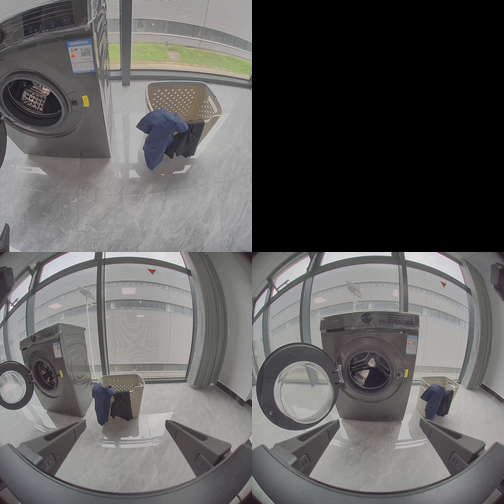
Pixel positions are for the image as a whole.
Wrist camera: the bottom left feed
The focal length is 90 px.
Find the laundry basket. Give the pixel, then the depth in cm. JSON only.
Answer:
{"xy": [137, 393], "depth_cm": 64.3}

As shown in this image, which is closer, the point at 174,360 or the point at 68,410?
the point at 68,410

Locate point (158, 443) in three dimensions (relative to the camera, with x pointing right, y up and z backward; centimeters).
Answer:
(24.1, -48.8, -51.5)

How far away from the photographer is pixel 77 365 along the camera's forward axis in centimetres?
67.3

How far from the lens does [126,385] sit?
872 mm

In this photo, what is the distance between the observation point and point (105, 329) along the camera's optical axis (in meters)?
1.096

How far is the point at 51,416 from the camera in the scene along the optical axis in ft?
2.273

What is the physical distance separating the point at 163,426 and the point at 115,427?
42.1cm

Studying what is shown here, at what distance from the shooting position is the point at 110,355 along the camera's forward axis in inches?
50.25

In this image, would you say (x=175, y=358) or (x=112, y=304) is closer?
(x=112, y=304)

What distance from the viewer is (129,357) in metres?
1.290

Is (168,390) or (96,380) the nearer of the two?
(168,390)

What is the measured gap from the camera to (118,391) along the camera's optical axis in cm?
61.0

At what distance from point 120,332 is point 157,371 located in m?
0.862

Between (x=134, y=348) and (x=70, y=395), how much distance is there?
1.029 metres

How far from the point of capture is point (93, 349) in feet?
3.936

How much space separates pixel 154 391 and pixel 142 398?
0.252m

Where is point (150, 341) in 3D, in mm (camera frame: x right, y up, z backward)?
(367, 544, -1189)
